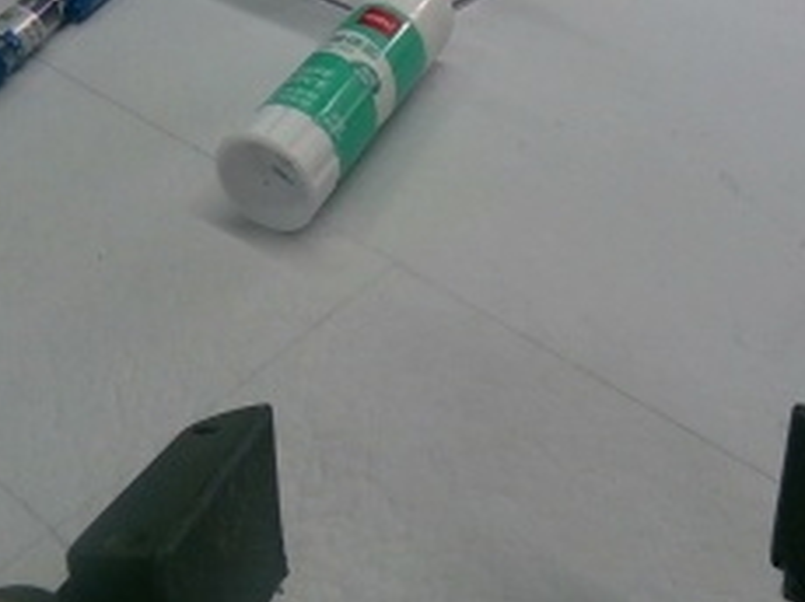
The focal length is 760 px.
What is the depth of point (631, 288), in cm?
18.0
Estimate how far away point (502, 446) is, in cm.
14.9
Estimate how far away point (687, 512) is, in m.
0.143
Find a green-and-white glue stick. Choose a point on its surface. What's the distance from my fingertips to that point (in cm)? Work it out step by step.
Where the fingertips would meet: pixel (520, 456), depth ≈ 11.2 cm
Green-and-white glue stick: pixel (285, 162), depth ≈ 16.7 cm
Ahead = object depth − fingertip depth = 16.7 − 11.2 = 5.5 cm
Right of the fingertips ≈ -4.7 cm
Down from the fingertips ≈ -6.1 cm
Straight-line distance = √(ahead² + right² + down²) = √(5.5² + (-4.7)² + (-6.1)²) = 9.5 cm
